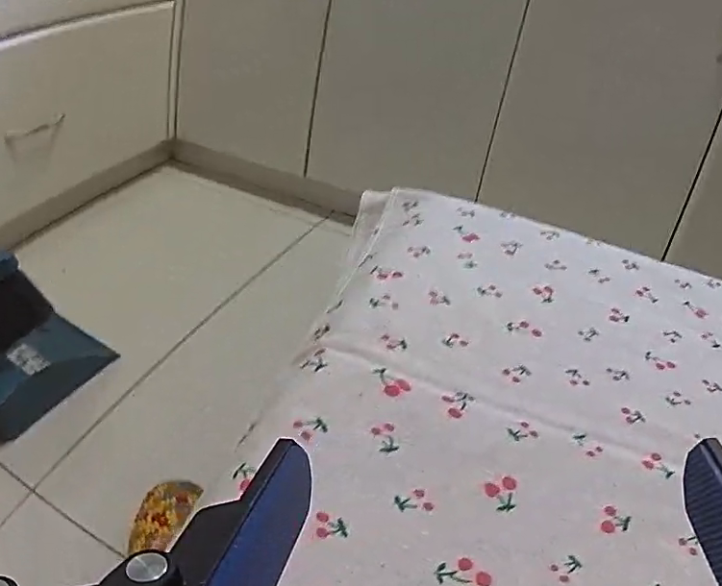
hey which is further back, the spot at (x=457, y=369) or the spot at (x=545, y=216)
Answer in a sentence.
Answer:
For the spot at (x=457, y=369) versus the spot at (x=545, y=216), the deeper object is the spot at (x=545, y=216).
Compute the depth of the cherry-print tablecloth at (x=499, y=399) in camera coordinates. Answer in a sentence.
Answer:
The cherry-print tablecloth at (x=499, y=399) appears at a camera distance of 25.7 centimeters.
What's the distance between the spot at (x=545, y=216) and the cherry-print tablecloth at (x=499, y=399)? Reply in plain English.
Answer:
Straight-line distance, the spot at (x=545, y=216) to the cherry-print tablecloth at (x=499, y=399): 87.8 centimeters.
Estimate depth: the spot at (x=131, y=512). Answer in a sentence.
Answer:
Seen from the camera, the spot at (x=131, y=512) lies at a depth of 64.9 centimeters.
Say which is nearer to the lens: the spot at (x=670, y=284) or the spot at (x=605, y=345). Answer in a sentence.
Answer:
Of the spot at (x=670, y=284) and the spot at (x=605, y=345), nearest the camera position is the spot at (x=605, y=345).
Could you estimate how far the spot at (x=221, y=195) is from the camera? Answer in a sentence.
Answer:
As far as I can tell, the spot at (x=221, y=195) is 129.7 centimeters from the camera.
